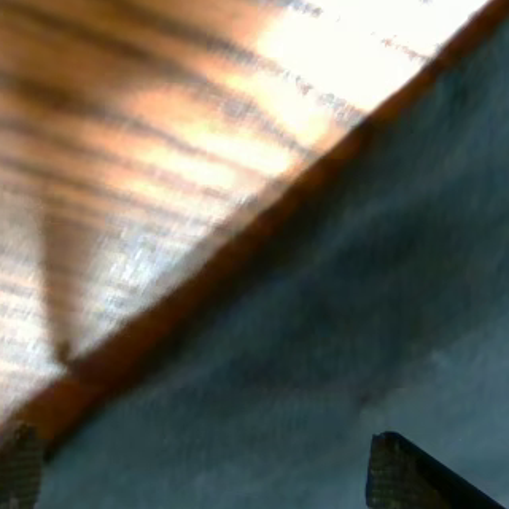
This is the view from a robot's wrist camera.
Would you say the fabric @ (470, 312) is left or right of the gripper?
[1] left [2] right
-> [2] right
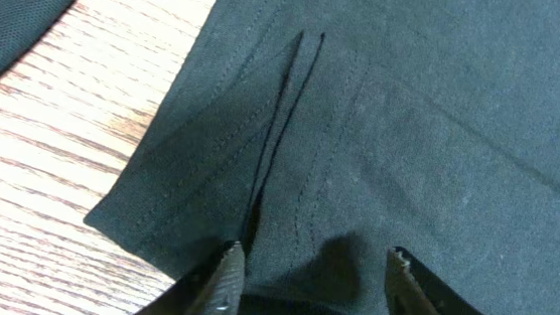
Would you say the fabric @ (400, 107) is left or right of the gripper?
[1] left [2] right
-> [2] right
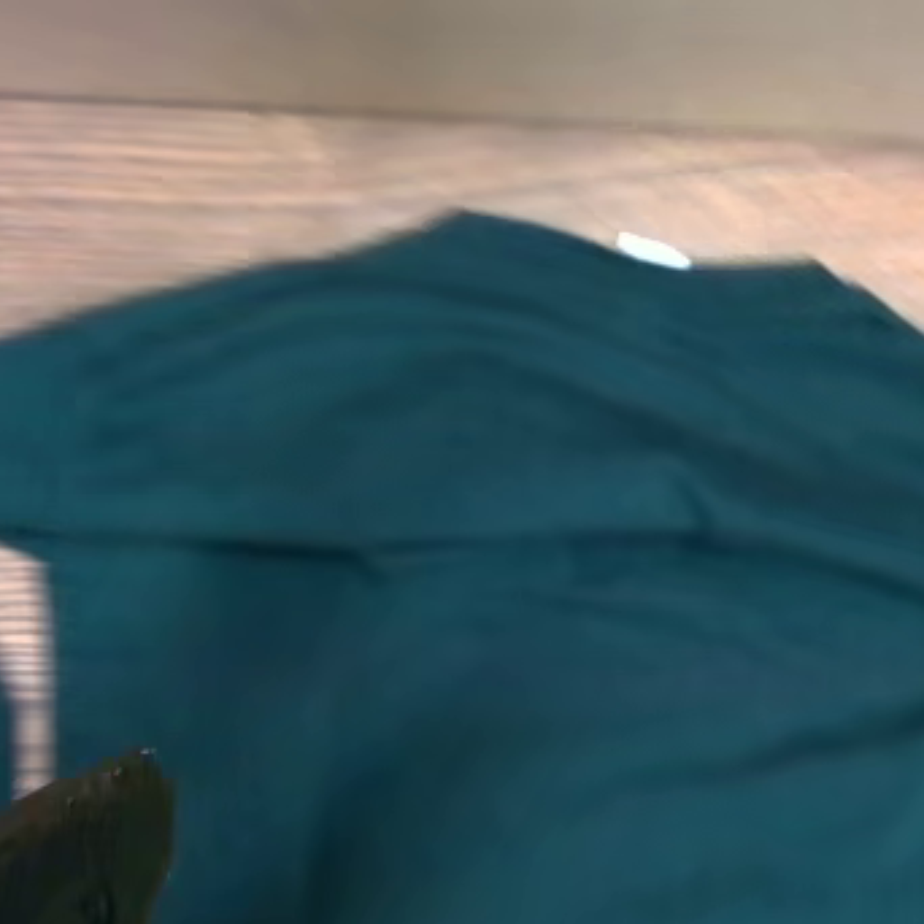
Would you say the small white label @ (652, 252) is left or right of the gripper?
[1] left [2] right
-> [2] right
